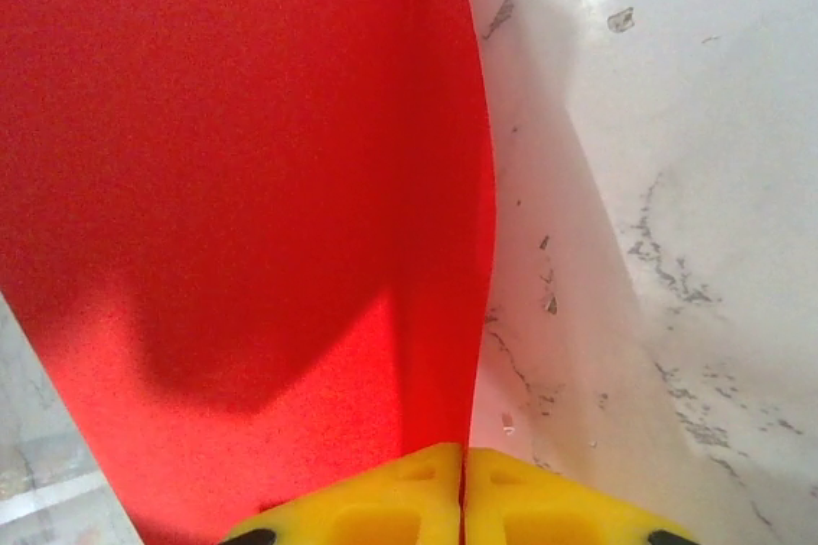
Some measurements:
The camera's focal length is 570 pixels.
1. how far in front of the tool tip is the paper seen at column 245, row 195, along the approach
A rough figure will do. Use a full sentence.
For the fingertips to be even with the paper seen at column 245, row 195, the arm must advance 21 millimeters.
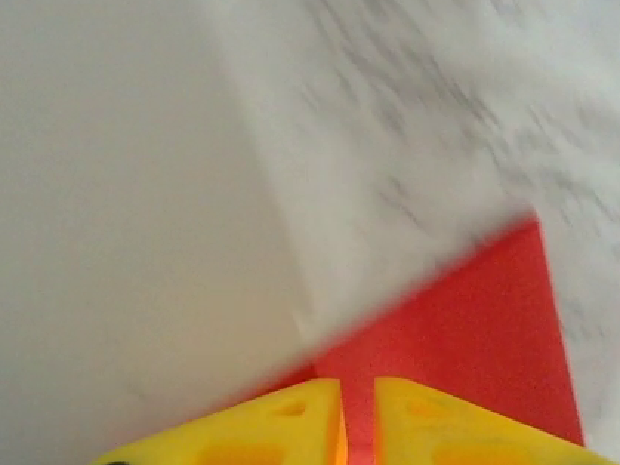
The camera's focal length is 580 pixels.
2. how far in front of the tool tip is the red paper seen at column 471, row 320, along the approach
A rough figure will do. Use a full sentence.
For the fingertips to be even with the red paper seen at column 471, row 320, the arm must advance 14 millimeters.
